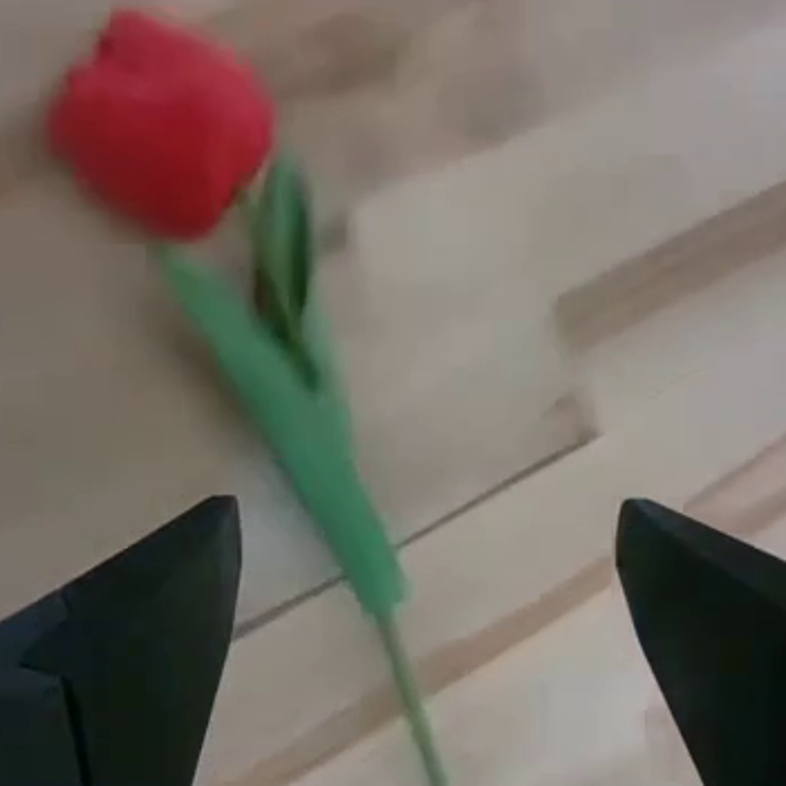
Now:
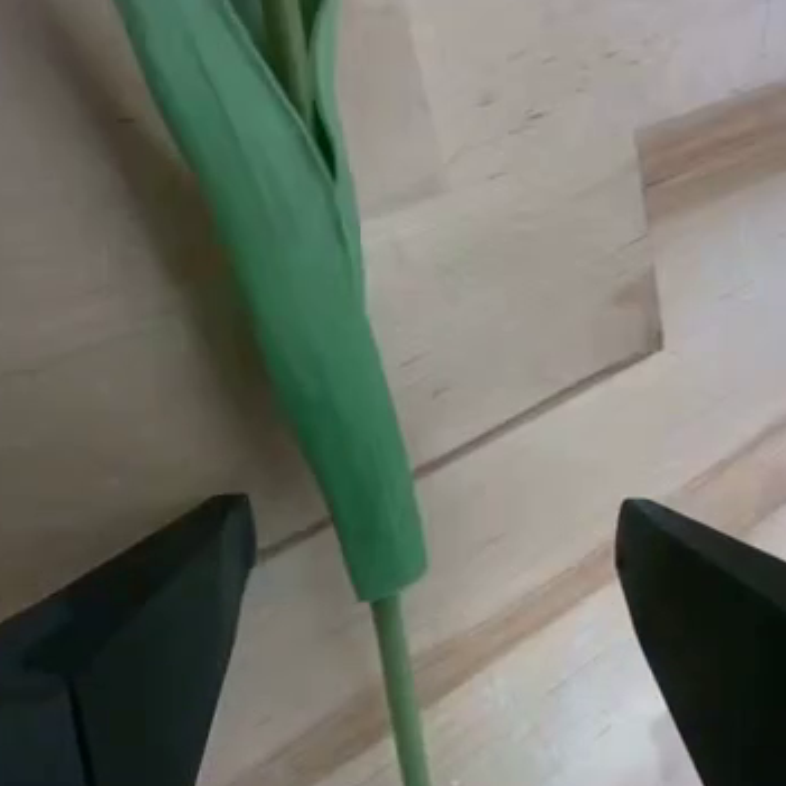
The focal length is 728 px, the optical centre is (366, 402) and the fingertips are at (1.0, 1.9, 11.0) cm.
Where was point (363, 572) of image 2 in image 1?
[366, 590]
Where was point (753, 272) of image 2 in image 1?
[678, 370]
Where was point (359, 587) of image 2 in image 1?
[364, 603]
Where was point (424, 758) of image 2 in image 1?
[431, 731]
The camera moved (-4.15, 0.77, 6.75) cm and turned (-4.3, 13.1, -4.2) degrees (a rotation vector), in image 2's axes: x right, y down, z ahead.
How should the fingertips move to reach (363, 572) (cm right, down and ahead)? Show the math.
Match in image 1: (366, 590)
Lens distortion: small
Without the rotation = (366, 590) rotated by (4.3, -13.1, 4.2) degrees = (186, 530)
Disparity in x = 186 - 363 = -177 px
Pixels from centre = 186 - 366 = -180 px
Depth = (focal length * move right - pixels from centre * move ahead) / disparity = (728 * (-4.15) - (-180) * 6.75) / (-177) = (-3021.2 - (-1215)) / (-177) = -1806.2 / (-177) = 10.2 cm
Right of the camera = (x - centre x) * depth / focal length = (363 - 366) * 10.2 / 728 = 0.0 cm
Down from the camera = (y - centre y) * depth / focal length = (572 - 402) * 10.2 / 728 = 2.4 cm
From the fingertips = (right, down, depth) - fingertips = (0.0, 2.4, 10.2) - (1.0, 1.9, 11.0) = (-1.0, 0.5, -0.8) cm
Would closing now pinch that exact spot? yes
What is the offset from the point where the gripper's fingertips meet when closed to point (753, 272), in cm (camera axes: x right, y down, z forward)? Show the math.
Match in image 1: (678, 370)
Lens distortion: small
Without the rotation = (678, 370) rotated by (4.3, -13.1, 4.2) degrees = (500, 334)
Disparity in x = 500 - 753 = -253 px
Pixels from centre = 500 - 366 = 134 px
Depth = (focal length * move right - pixels from centre * move ahead) / disparity = (728 * (-4.15) - 134 * 6.75) / (-253) = (-3021.2 - 904.5) / (-253) = -3925.7 / (-253) = 15.5 cm
Right of the camera = (x - centre x) * depth / focal length = (753 - 366) * 15.5 / 728 = 8.2 cm
Down from the camera = (y - centre y) * depth / focal length = (272 - 402) * 15.5 / 728 = -2.8 cm
From the fingertips = (right, down, depth) - fingertips = (8.2, -2.8, 15.5) - (1.0, 1.9, 11.0) = (7.2, -4.7, 4.5) cm
Would closing now pinch that exact spot? no
